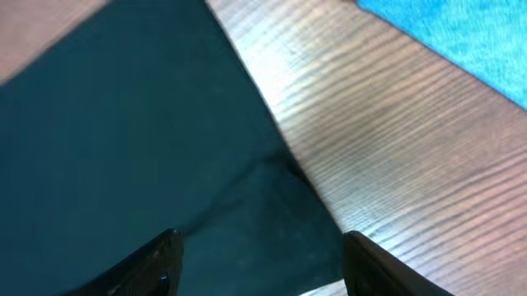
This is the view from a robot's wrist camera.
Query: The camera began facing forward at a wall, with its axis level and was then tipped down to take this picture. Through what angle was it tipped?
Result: About 78 deg
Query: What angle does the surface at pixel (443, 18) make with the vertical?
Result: About 83 deg
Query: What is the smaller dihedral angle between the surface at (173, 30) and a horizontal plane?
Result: About 0 deg
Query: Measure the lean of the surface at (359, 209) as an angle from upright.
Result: About 90 deg
